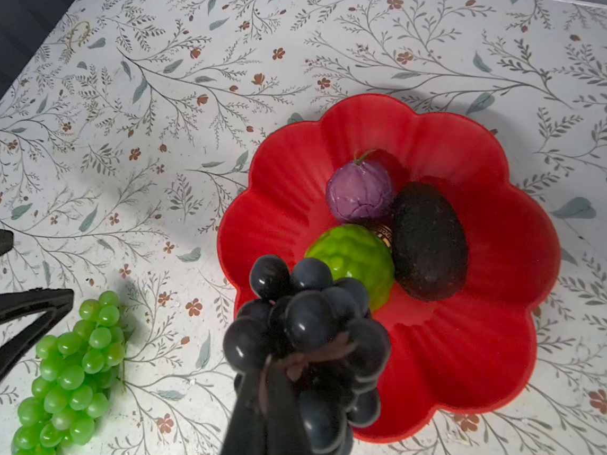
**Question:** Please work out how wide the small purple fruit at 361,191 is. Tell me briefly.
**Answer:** Best guess: 5.6cm.

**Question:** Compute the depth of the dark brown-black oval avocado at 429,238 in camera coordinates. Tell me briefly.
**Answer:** Approximately 26.8cm.

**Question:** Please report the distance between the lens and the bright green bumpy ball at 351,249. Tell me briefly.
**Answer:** Roughly 26.6cm from the viewpoint.

